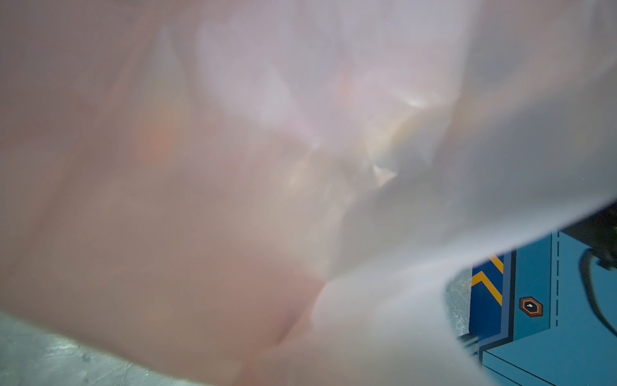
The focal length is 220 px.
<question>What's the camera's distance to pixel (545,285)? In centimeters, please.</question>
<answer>That's 58.5 cm.</answer>
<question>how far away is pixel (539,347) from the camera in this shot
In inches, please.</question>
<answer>Somewhere near 22.6 in.</answer>
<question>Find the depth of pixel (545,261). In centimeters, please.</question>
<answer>Depth: 59.3 cm.</answer>
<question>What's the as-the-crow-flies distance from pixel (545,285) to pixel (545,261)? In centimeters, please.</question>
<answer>It comes to 6.2 cm.</answer>
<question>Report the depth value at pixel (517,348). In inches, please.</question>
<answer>About 23.9 in.</answer>
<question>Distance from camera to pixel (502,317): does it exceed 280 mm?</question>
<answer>Yes.</answer>
